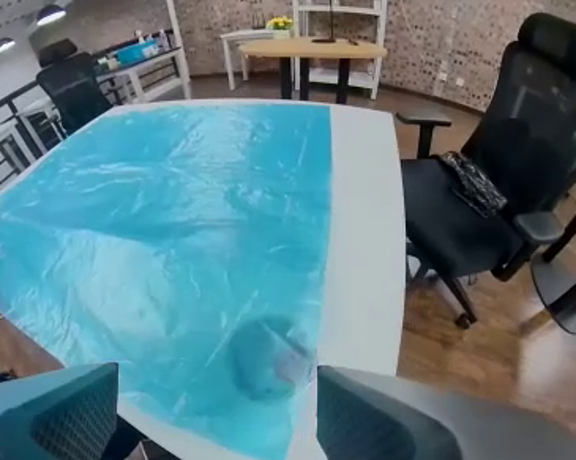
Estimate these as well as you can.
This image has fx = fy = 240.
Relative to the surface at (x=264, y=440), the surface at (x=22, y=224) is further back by 0.11 m.
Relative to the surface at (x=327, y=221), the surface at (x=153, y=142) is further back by 0.13 m.
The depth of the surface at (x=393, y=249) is 0.23 m.
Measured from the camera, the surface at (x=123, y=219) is 0.25 m away.
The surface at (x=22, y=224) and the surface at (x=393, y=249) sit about 0.52 m from each other.
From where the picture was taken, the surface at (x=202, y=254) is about 0.22 m away.
